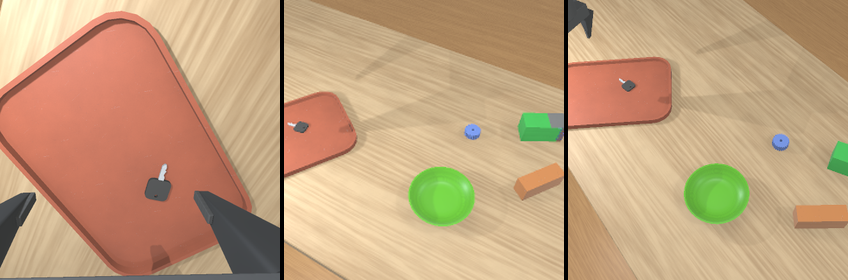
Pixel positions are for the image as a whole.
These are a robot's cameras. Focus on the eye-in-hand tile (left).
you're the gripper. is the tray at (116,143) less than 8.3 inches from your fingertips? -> yep
